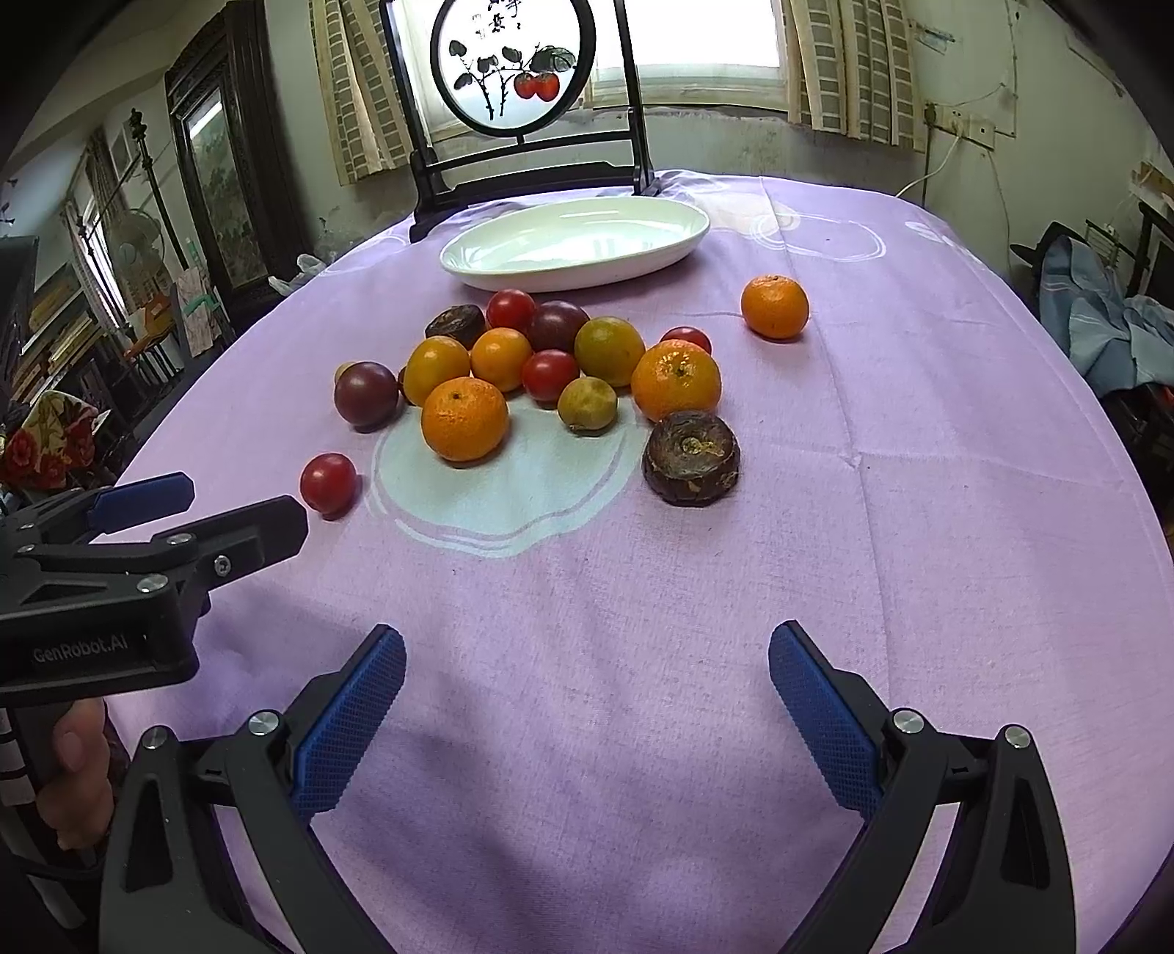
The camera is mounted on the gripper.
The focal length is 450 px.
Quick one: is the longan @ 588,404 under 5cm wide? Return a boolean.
True
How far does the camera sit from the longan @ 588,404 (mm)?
Somewhere near 211mm.
